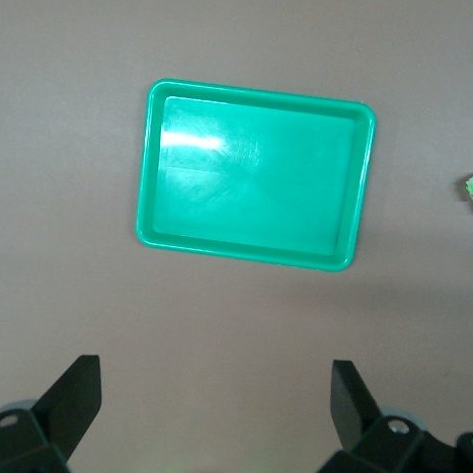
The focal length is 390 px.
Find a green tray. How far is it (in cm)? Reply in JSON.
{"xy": [254, 174], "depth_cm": 61.2}
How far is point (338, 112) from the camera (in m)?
0.584
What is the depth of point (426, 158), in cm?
60.0
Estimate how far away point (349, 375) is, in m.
0.135
